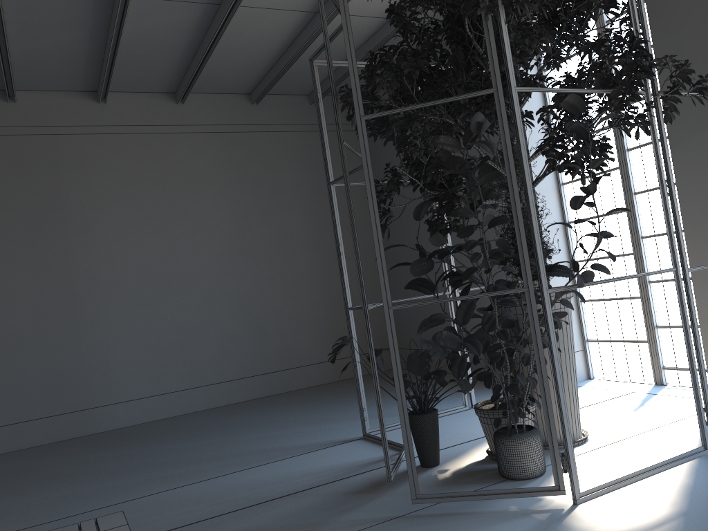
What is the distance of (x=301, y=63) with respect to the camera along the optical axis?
802 centimetres

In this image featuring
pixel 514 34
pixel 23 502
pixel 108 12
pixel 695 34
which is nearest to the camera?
pixel 514 34

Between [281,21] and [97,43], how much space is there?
200 centimetres

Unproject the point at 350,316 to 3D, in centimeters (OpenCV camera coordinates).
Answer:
(-3, 45, 545)

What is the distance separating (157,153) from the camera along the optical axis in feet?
27.0

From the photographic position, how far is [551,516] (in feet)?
10.3

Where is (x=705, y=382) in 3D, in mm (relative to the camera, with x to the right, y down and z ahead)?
(2170, 723, 3784)

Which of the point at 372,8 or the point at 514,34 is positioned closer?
the point at 514,34

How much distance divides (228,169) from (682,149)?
5.84m

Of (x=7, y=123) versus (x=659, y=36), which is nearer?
(x=659, y=36)

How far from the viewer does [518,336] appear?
433 centimetres

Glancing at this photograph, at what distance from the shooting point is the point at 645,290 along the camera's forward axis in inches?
227

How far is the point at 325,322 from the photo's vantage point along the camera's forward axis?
9.06 metres

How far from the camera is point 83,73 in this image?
24.1ft

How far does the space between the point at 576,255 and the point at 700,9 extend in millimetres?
2702

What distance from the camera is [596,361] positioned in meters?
6.44

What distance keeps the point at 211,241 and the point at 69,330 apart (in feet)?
6.93

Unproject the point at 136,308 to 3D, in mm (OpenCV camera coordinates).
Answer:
(-2809, 558, 7920)

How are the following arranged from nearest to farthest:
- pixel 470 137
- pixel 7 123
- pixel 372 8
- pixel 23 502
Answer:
pixel 470 137
pixel 23 502
pixel 372 8
pixel 7 123

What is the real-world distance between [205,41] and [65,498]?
4791 mm

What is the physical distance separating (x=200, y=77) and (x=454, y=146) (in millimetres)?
5724

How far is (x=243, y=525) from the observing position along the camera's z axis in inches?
143

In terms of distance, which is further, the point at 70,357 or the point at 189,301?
the point at 189,301
